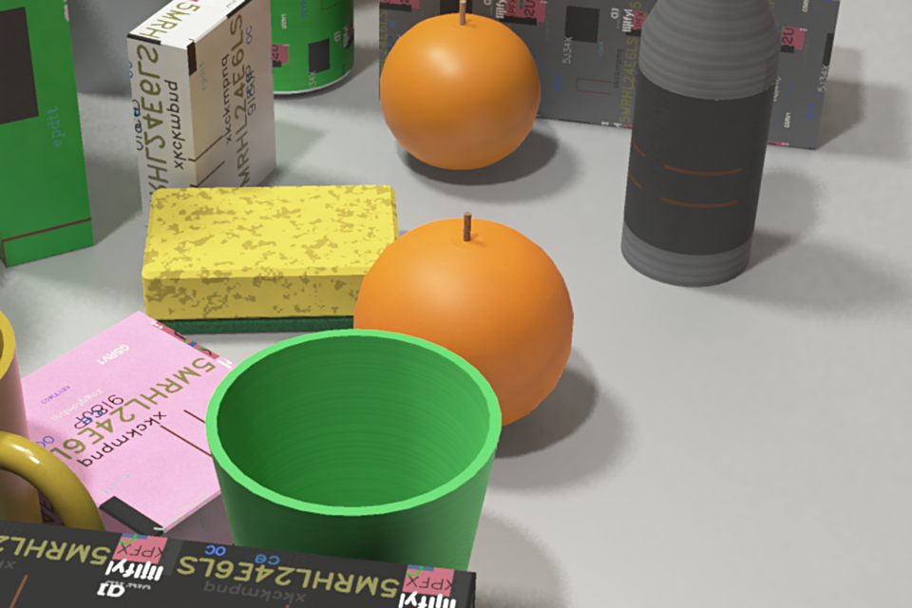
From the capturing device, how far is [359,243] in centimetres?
63.4

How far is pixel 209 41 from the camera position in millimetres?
648

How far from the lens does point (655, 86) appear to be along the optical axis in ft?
2.057

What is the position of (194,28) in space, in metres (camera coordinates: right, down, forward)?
(-0.098, -0.103, 0.646)

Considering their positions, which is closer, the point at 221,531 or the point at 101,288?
the point at 221,531

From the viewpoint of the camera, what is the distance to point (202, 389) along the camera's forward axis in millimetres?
553

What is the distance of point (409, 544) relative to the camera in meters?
0.442

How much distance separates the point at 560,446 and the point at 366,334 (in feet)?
0.387

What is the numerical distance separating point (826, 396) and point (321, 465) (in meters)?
0.201

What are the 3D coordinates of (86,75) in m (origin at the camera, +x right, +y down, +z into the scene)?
(-0.167, -0.103, 0.776)

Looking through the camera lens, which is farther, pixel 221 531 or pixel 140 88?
pixel 140 88

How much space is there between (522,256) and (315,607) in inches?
7.02

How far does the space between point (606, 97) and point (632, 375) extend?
184mm

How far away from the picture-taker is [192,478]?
0.518 metres

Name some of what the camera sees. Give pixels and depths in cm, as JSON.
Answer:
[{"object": "sponge", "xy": [263, 256], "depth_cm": 62.6}]

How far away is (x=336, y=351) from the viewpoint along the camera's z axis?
1.616 ft

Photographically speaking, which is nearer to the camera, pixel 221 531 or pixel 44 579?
pixel 44 579

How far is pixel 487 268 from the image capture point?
55.3cm
